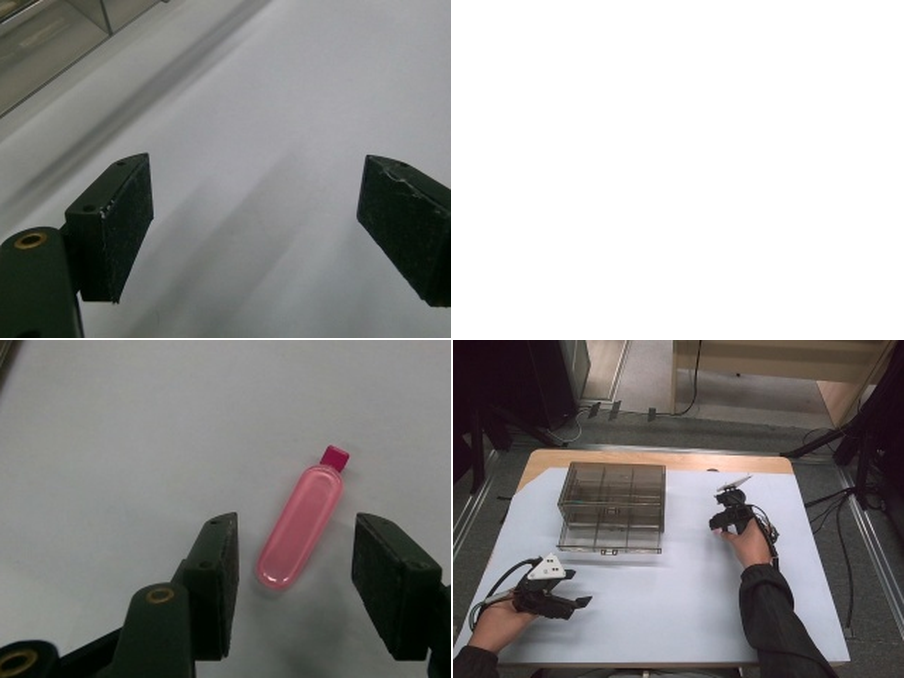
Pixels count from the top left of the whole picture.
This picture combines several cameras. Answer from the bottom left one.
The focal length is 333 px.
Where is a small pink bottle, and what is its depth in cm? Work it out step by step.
Position in the image: (301, 526)
Endpoints: (268, 587), (339, 450)
Apparent span = √((339 − 268)² + (587 − 450)²) = 154 px
Physical span ≈ 5.3 cm
Depth = focal length × physical span / apparent span = 333 × 5.3 / 154 = 11.5 cm
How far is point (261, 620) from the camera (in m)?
0.118
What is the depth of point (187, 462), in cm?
12.6
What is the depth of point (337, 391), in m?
0.124
